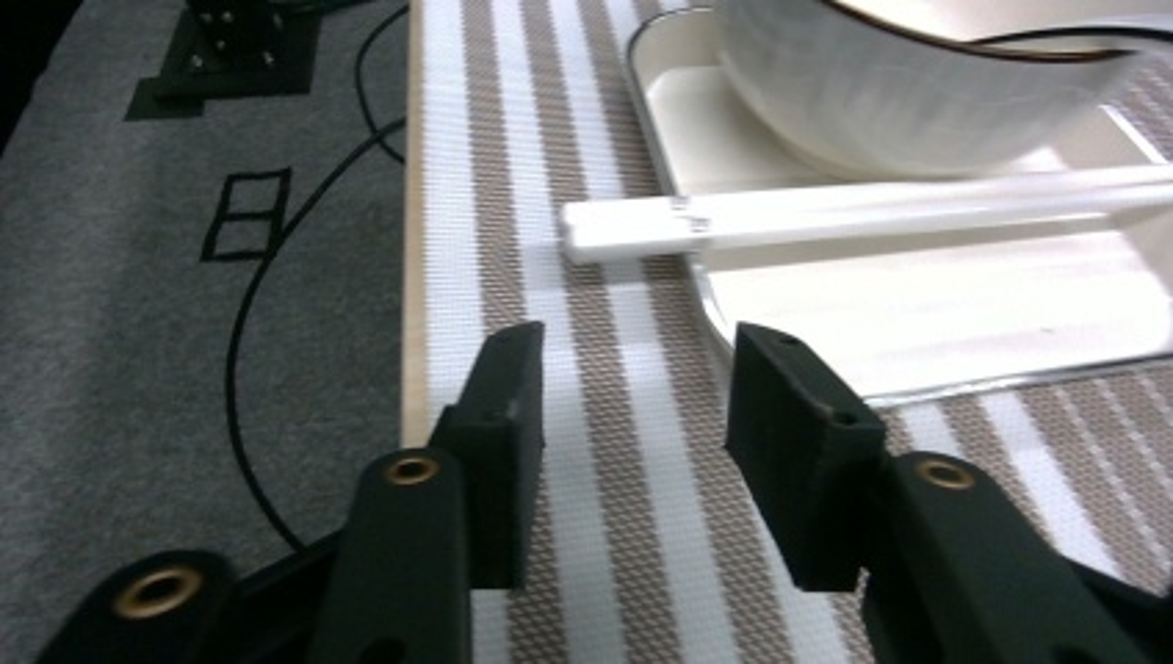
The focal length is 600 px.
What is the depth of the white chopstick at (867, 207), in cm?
15.8
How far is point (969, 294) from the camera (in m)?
0.170
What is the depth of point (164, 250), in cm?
99.4
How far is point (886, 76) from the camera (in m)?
0.131
